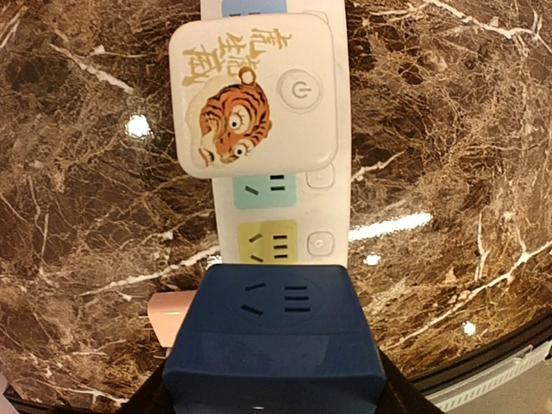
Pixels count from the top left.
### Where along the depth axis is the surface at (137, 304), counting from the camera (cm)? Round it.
22 cm.

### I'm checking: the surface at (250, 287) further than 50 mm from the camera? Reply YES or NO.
YES.

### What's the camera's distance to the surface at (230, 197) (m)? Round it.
0.16 m.

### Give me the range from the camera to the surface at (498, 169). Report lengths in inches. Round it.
8 in.

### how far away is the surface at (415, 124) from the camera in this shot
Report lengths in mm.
183 mm.

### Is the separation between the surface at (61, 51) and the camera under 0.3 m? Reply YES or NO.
YES.

